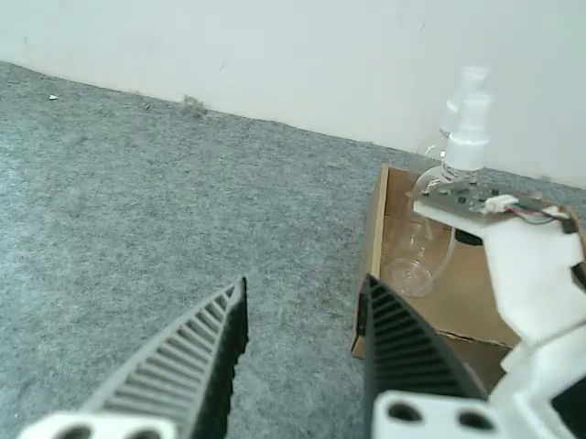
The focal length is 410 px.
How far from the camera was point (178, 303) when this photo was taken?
283 mm

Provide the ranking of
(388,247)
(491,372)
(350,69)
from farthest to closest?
(350,69) → (388,247) → (491,372)

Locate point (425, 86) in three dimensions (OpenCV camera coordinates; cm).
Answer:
(14.6, -14.7, 45.1)

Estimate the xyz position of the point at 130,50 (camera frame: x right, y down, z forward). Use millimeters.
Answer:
(-191, -203, 493)

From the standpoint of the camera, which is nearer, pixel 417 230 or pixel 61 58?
pixel 417 230

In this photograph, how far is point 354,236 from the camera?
0.361 metres

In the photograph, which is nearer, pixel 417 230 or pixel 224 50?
pixel 417 230

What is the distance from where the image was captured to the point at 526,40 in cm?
40.4

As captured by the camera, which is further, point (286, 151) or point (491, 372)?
point (286, 151)

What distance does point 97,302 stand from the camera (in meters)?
0.276

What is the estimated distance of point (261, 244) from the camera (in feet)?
1.109

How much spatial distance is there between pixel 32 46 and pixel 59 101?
3.88 inches

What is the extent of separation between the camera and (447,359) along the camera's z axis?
9.0cm

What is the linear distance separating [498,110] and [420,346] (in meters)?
0.432

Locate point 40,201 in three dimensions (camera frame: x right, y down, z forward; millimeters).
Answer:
(-209, -16, 347)

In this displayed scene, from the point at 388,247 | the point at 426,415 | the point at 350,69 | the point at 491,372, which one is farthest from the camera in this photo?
the point at 350,69

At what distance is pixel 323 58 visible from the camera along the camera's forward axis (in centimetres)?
45.2

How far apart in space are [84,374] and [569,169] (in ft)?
1.715

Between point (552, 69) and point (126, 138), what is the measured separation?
1.455 feet

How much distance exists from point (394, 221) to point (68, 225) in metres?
0.277

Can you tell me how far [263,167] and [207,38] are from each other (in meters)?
0.167

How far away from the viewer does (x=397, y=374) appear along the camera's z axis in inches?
3.54

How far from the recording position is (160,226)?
341 mm
